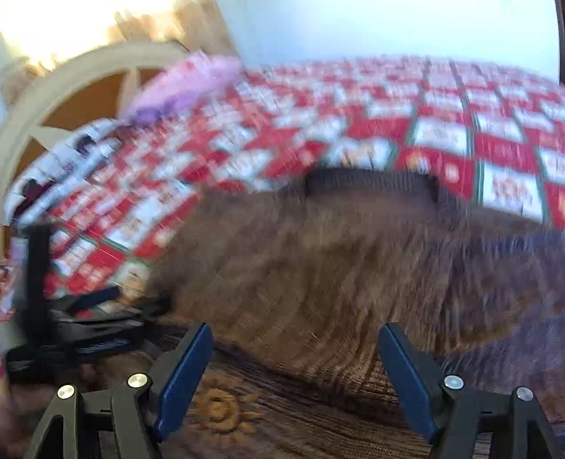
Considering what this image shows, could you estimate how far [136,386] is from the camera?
0.063m

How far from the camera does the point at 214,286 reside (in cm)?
21.8

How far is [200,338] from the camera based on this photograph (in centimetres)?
9.7

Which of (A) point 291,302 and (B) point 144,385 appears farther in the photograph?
(A) point 291,302

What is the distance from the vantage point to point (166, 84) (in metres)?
1.034

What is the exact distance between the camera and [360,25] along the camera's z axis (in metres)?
1.523

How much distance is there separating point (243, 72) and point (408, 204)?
1.352 metres

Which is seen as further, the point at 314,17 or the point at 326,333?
the point at 314,17

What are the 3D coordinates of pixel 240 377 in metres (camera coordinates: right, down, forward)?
(-0.027, 0.091, 0.151)

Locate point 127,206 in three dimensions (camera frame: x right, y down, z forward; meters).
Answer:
(-0.275, -0.046, 0.429)

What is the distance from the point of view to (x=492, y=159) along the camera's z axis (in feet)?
0.826

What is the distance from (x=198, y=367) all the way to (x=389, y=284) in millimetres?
124

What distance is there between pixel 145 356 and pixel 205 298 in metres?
0.073

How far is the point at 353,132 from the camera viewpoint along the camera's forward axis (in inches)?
14.52

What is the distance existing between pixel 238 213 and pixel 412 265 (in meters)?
0.181

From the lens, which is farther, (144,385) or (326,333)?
(326,333)

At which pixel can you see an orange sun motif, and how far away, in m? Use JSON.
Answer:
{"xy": [220, 410], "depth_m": 0.137}

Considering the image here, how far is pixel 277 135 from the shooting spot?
0.469 meters
